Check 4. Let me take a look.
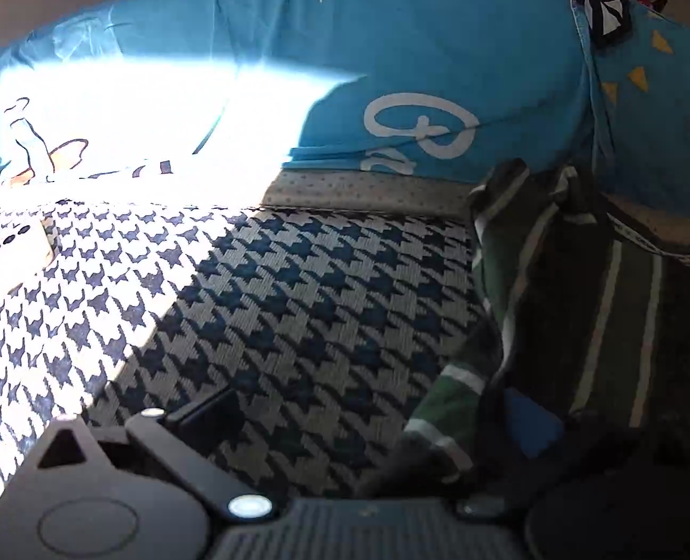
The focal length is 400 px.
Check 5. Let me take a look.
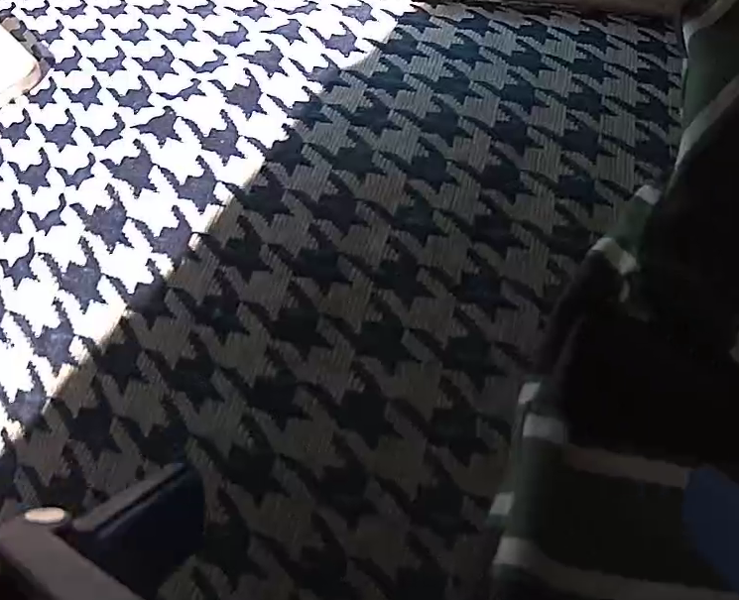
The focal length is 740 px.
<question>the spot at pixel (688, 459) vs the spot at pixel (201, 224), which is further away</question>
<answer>the spot at pixel (201, 224)</answer>
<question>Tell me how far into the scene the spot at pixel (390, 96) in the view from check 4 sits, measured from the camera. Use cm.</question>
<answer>roughly 25.3 cm</answer>
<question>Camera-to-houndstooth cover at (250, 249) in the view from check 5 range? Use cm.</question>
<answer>roughly 23.0 cm</answer>
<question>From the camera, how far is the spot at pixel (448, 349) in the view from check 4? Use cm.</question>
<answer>roughly 17.1 cm</answer>
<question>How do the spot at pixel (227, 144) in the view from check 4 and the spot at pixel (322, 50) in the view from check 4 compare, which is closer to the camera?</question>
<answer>the spot at pixel (322, 50) in the view from check 4</answer>
